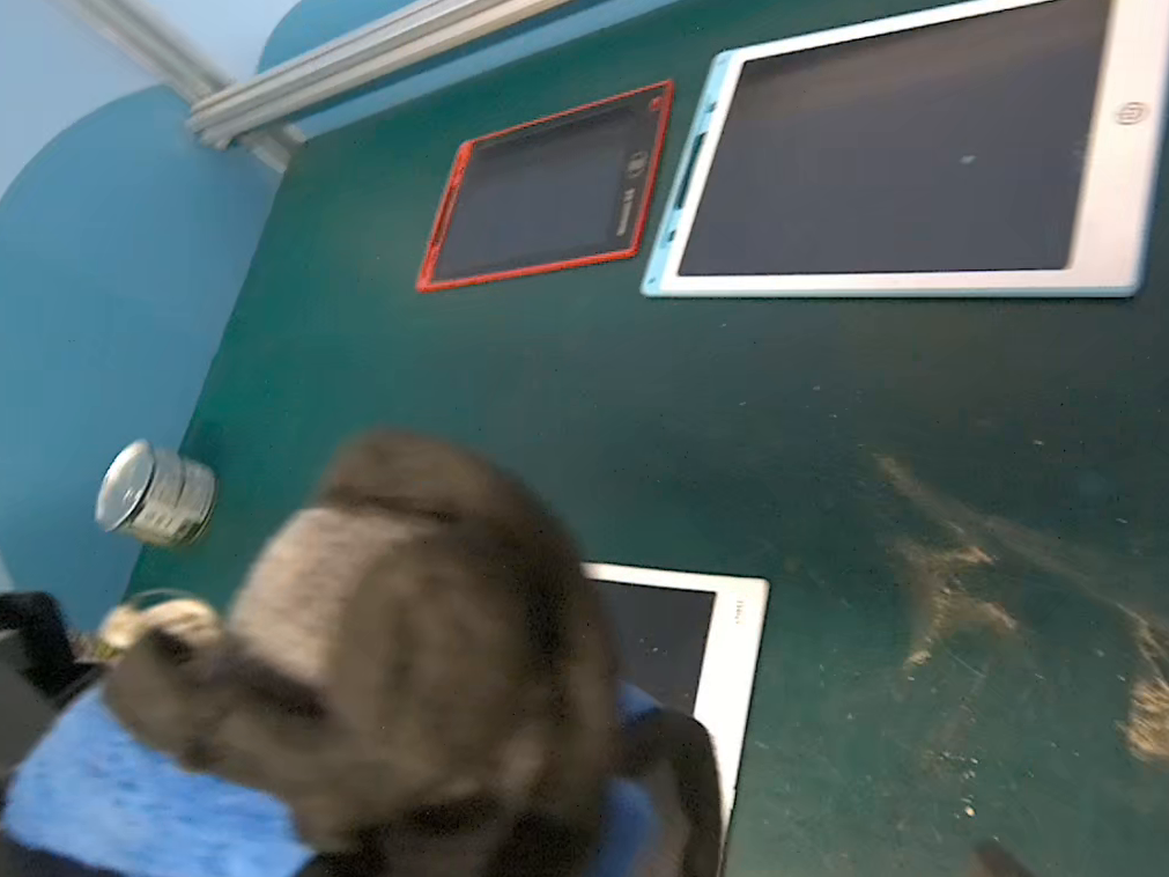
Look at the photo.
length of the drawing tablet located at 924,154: 286 millimetres
